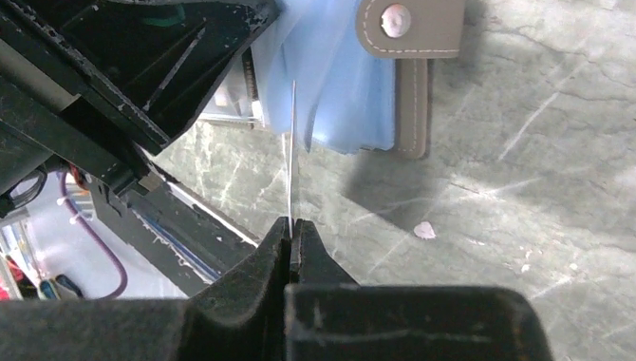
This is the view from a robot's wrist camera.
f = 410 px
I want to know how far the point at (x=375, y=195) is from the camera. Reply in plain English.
Measured from the camera, the point at (x=375, y=195) is 200 millimetres away.

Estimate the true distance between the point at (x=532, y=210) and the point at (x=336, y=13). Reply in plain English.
Measured point to point, the point at (x=532, y=210) and the point at (x=336, y=13) are 109 millimetres apart.

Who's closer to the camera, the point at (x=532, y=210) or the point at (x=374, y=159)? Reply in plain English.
Looking at the point at (x=532, y=210) and the point at (x=374, y=159), what sits nearer the lens is the point at (x=532, y=210).

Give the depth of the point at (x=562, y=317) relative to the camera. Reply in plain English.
Looking through the camera, the point at (x=562, y=317) is about 162 millimetres away.

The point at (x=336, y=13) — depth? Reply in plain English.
As far as I can tell, the point at (x=336, y=13) is 169 millimetres from the camera.

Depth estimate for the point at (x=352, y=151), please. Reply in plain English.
Along the camera's viewing axis, the point at (x=352, y=151) is 181 millimetres out.

